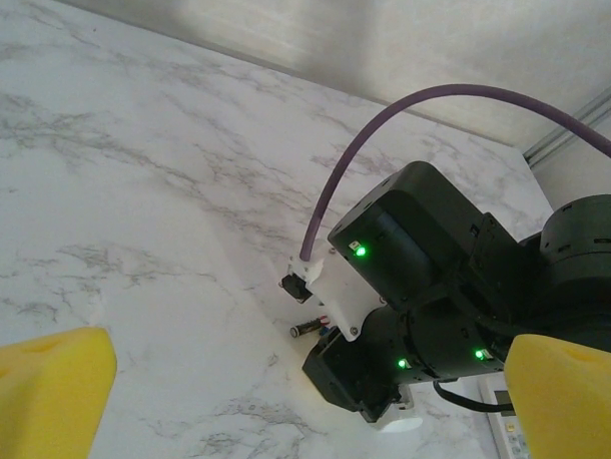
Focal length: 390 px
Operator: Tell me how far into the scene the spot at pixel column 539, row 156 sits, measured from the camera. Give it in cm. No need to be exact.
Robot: 88cm.
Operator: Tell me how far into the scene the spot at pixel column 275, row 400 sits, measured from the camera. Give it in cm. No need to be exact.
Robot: 34cm.
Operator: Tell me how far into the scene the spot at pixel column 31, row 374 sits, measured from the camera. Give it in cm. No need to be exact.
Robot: 7cm.
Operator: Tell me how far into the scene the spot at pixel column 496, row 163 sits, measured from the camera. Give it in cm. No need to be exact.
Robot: 77cm.
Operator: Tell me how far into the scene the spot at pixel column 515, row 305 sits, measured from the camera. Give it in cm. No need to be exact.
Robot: 19cm.
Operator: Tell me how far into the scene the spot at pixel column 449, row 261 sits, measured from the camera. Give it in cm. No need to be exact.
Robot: 20cm.
